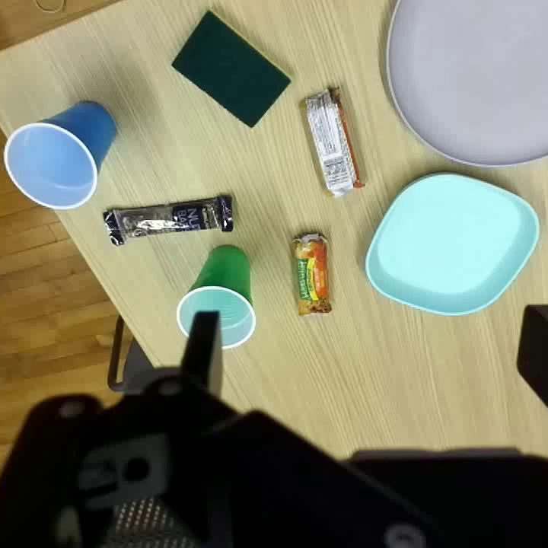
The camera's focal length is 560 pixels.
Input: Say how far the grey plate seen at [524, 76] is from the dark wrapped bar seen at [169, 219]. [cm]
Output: Close to 43.0 cm.
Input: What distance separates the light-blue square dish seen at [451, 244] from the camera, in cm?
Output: Somewhere near 70.2 cm.
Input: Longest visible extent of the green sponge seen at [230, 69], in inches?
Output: Approximately 4.4 in.
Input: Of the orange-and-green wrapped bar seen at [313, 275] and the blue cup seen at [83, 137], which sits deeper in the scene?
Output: I'd go with the orange-and-green wrapped bar.
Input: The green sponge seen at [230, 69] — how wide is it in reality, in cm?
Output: Maybe 6.8 cm.
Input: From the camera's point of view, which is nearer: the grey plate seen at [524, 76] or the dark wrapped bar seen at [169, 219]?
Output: It's the grey plate.
